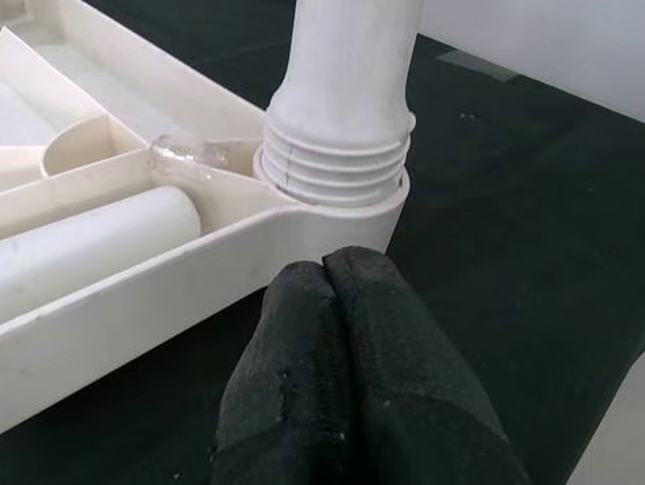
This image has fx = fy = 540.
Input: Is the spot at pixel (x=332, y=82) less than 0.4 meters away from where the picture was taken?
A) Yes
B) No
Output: A
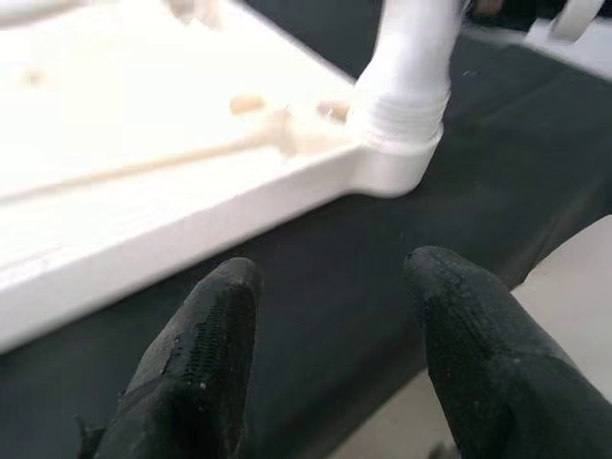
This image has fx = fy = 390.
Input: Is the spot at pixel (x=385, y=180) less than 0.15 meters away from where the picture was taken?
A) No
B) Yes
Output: A
